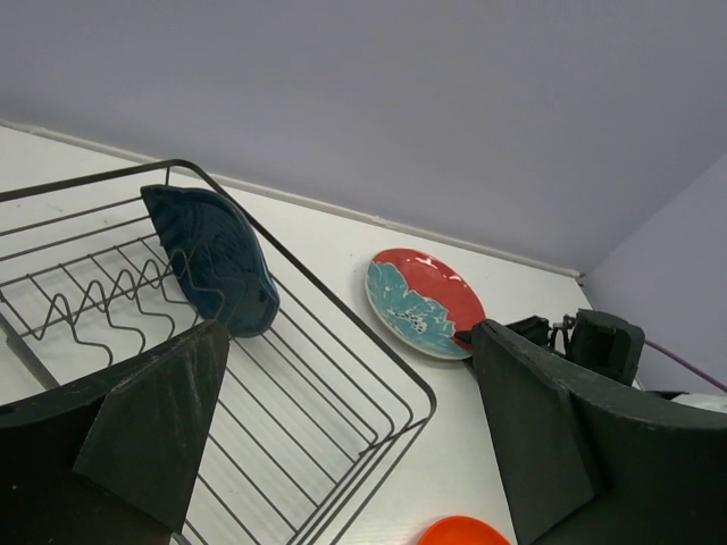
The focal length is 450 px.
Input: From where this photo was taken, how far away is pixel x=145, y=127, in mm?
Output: 643 millimeters
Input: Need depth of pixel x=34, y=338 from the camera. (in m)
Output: 0.417 meters
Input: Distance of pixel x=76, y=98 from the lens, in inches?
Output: 23.5 inches
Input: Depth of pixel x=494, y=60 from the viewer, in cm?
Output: 63.9 centimeters
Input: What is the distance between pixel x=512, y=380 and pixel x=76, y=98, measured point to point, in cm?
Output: 70.4 centimeters
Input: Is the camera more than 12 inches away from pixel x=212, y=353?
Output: Nope
